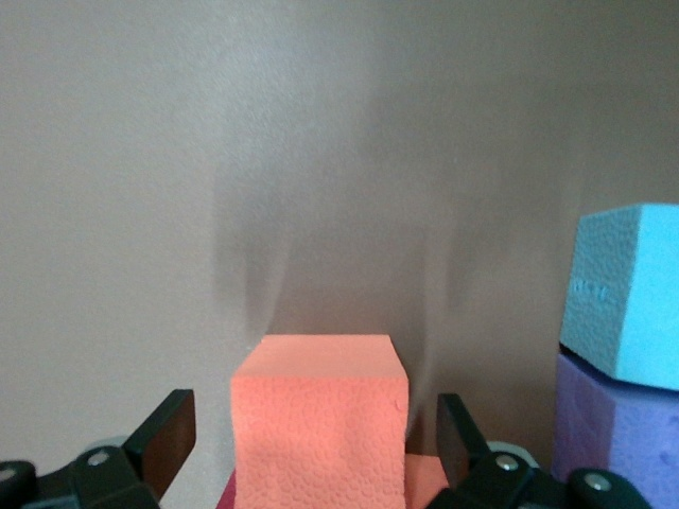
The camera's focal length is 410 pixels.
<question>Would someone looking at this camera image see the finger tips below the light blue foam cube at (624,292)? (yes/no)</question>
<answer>Yes.</answer>
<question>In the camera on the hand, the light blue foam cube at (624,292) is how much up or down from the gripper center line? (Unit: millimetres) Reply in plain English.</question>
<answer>Should be 53 mm up.</answer>
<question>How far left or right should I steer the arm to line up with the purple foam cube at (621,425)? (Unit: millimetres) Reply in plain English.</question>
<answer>My estimate is 101 mm right.</answer>
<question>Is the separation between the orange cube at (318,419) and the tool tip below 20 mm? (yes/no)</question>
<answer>No</answer>
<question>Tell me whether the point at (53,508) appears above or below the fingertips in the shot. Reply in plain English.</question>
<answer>In the shot, the point at (53,508) is below the fingertips.</answer>
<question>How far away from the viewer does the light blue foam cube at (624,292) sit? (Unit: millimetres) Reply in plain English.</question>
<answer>I'd say 138 mm.</answer>
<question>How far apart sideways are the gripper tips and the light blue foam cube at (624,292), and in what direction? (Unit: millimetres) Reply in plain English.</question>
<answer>105 mm right, more or less.</answer>
